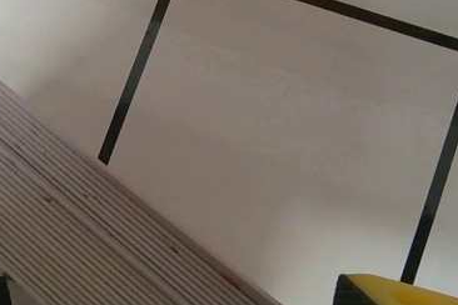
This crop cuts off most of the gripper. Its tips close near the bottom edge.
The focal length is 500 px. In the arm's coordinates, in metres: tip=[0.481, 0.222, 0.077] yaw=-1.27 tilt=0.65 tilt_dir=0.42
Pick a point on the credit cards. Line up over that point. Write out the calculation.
Credit cards: at (61, 230)
Going straight down, the gripper lands at: (170, 303)
Offset right in the image ~ -0.016 m
Offset up in the image ~ 0.015 m
Image right, in the arm's axes = (cos(yaw), sin(yaw)) = (cos(-1.27), sin(-1.27)) = (0.296, -0.955)
Image up, in the arm's axes = (-sin(yaw), cos(yaw)) = (0.955, 0.296)
Move = offset right * image right + offset up * image up = -0.016 * (0.296, -0.955) + 0.015 * (0.955, 0.296) = (0.010, 0.020) m
Target = tip + move = (0.481, 0.222) + (0.010, 0.020) = (0.491, 0.242) m
Length of the move = sqrt(0.010**2 + 0.020**2) = 0.022 m
Lined up to begin with (within 0.02 m)? 0.022 >= 0.02, so no
